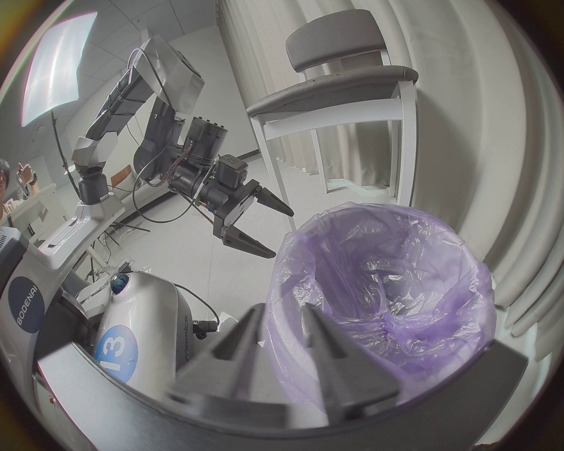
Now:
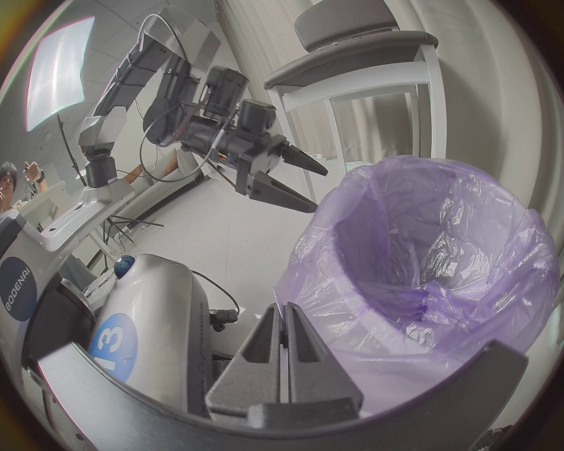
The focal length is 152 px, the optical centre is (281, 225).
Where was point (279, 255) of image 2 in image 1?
[257, 270]
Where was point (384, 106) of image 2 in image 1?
[366, 130]
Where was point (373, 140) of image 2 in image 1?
[354, 160]
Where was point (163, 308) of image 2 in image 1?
[156, 321]
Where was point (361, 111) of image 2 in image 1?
[344, 133]
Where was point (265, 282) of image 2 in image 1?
[244, 295]
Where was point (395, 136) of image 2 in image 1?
[374, 158]
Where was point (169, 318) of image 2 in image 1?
[161, 329]
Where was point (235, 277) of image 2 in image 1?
[217, 289]
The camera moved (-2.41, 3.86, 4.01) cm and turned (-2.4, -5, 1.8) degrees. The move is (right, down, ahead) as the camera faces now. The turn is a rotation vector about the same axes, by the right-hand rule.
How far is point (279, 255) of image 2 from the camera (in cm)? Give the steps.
Same point in image 1: (257, 270)
Lens distortion: small
Corrected for the turn = (257, 270) rotated by (2.4, 5, -1.8) degrees = (272, 263)
Parallax in y = 263 - 255 = 8 px, too small to triangulate
Depth by eye ≈ 46.1 cm
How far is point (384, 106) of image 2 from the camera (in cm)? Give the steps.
Same point in image 1: (366, 130)
Lens distortion: too large to triangulate
Depth by eye ≈ 43.8 cm
